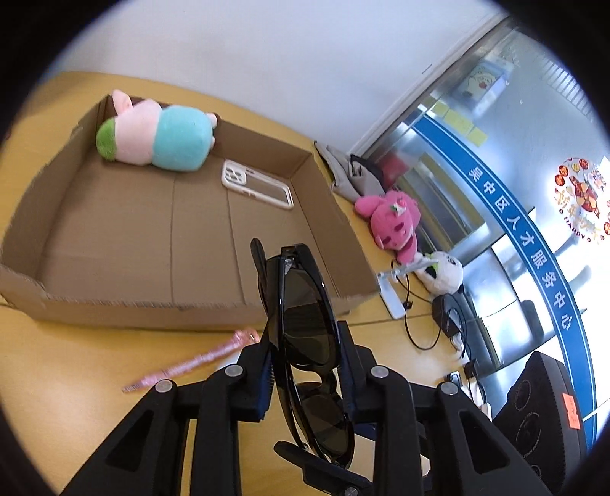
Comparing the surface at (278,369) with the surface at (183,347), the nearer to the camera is the surface at (278,369).
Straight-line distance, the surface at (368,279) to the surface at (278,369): 26.1 centimeters.
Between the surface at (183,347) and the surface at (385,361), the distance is 31.4 centimeters.
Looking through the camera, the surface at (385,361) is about 36.0 centimeters away.
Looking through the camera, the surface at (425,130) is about 80.9 centimeters away.
